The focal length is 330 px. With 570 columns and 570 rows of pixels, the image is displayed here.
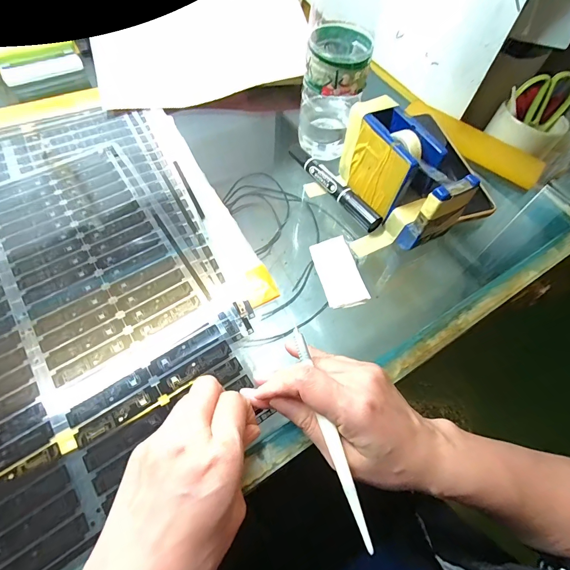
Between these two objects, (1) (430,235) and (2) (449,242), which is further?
(2) (449,242)

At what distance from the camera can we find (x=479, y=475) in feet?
0.727

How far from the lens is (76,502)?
217 mm

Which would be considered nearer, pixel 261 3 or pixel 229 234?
pixel 229 234

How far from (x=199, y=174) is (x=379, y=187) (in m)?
0.194

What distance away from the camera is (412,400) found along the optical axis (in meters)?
1.035

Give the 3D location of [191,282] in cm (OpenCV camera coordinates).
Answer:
(-8.4, -0.2, 29.6)

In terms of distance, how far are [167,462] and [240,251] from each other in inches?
7.47

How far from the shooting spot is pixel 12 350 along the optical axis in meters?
0.258

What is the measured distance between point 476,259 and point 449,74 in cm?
27.5

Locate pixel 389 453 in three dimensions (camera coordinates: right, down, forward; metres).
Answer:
(0.065, 0.105, 0.206)

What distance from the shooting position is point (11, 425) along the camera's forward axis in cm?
23.4

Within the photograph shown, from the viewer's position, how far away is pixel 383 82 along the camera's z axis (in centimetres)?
49.4

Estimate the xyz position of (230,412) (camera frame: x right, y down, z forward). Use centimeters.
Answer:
(-3.4, 8.0, 20.6)

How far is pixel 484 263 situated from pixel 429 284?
89mm

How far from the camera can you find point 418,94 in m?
0.482

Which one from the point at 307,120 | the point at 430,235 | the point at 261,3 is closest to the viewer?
the point at 430,235

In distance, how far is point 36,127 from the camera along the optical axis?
38.9 centimetres

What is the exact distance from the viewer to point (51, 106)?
410mm

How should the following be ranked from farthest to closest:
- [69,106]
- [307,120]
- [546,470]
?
[69,106]
[307,120]
[546,470]

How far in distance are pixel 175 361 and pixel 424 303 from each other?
401 millimetres

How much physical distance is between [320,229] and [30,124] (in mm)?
413

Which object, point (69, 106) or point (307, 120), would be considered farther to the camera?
point (69, 106)
